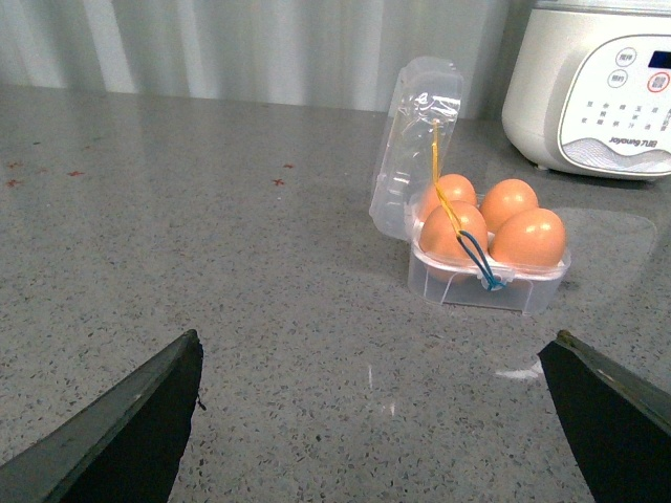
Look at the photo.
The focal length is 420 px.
Depth of the point at (x=149, y=53) from the viewer, in millimeters? Digits only.
707
I'd like the distance from the camera to the point at (x=349, y=195). Answer in millimeters. Digits only.
410
Tell me the distance from the viewpoint to the point at (x=590, y=213). Answer in millimeters. Digits only.
412
What's the range from the camera to the point at (x=304, y=242), in millimeters? Digits only.
329
The point at (x=665, y=197) is how far from the camera, in millimeters? Digits only.
454
